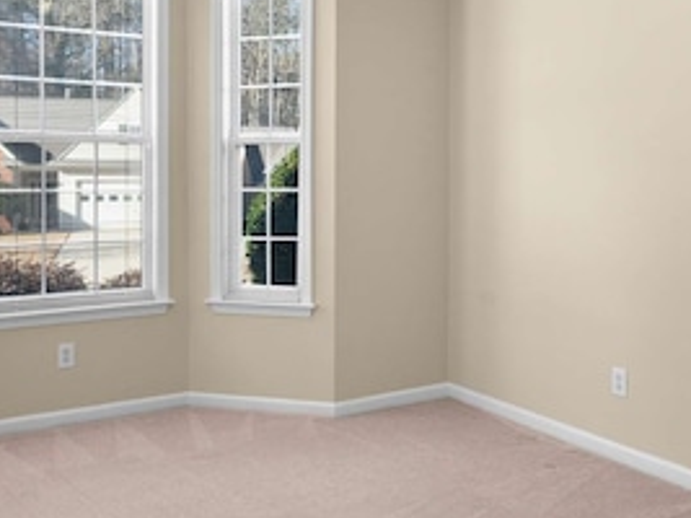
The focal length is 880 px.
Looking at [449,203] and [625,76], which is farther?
[449,203]

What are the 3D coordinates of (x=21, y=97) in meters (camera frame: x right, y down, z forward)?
(-1.66, -0.84, 4.48)

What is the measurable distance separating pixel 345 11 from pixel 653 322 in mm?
2260

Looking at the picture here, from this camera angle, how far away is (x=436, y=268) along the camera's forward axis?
201 inches

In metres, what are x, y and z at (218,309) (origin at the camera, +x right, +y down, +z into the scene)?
(-0.71, 0.28, 4.93)

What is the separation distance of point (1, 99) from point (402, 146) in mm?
2137

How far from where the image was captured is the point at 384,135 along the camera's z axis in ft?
16.0

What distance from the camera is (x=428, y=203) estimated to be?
199 inches

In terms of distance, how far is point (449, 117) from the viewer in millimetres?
5075

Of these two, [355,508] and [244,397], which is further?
[244,397]

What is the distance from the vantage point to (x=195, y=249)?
494 centimetres

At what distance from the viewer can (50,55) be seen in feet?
14.9

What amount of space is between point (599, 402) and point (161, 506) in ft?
6.78

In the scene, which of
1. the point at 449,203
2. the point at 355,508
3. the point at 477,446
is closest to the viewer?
the point at 355,508

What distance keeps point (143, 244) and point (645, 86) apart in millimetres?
2748

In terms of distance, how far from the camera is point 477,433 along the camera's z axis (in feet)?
14.8

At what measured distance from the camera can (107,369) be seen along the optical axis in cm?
476

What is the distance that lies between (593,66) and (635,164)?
54cm

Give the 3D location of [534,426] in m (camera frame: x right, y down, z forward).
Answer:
(0.98, 0.86, 4.57)

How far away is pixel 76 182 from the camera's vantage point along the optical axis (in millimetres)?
4662

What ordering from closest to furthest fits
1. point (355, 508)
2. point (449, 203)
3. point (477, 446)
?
1. point (355, 508)
2. point (477, 446)
3. point (449, 203)

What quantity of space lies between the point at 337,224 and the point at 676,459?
6.70ft

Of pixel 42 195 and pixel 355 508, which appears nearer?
pixel 355 508
